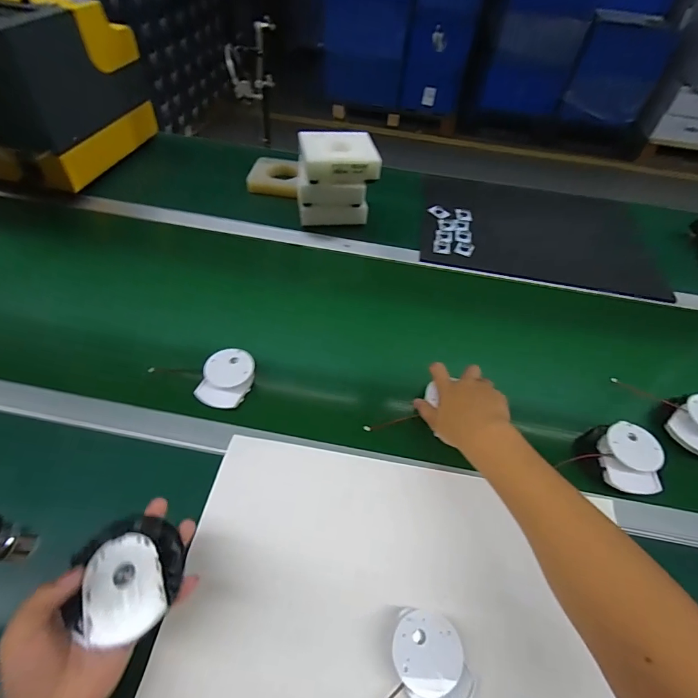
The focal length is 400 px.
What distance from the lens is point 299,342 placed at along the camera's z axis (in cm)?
99.8

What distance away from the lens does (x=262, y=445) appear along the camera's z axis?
52.2cm

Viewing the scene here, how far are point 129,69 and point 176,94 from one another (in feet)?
5.34

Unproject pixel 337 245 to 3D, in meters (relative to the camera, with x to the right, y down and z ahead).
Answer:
(-0.024, -0.207, 0.799)

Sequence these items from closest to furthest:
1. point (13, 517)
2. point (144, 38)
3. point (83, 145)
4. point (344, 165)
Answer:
point (13, 517) < point (344, 165) < point (83, 145) < point (144, 38)

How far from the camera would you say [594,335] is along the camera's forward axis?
0.90m

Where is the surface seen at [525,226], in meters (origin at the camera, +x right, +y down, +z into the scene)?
(0.380, -0.264, 0.863)

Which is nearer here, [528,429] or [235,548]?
[235,548]

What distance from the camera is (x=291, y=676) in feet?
1.33

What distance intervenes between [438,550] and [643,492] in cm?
25.9

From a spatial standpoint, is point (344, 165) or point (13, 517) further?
point (344, 165)

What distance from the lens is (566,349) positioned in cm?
93.3

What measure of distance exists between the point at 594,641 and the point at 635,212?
0.73m

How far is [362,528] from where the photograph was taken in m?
0.50

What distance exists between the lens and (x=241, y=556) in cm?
45.0

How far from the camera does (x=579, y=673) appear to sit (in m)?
0.35

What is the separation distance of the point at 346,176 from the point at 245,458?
1.755ft

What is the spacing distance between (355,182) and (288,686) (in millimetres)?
748

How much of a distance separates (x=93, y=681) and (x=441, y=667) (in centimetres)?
28.7

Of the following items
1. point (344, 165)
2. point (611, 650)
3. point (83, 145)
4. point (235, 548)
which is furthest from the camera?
point (83, 145)

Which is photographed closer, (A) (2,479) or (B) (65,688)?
(B) (65,688)

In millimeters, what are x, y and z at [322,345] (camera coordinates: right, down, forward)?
(-66, -9, 1013)

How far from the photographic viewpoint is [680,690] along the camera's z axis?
0.792 ft
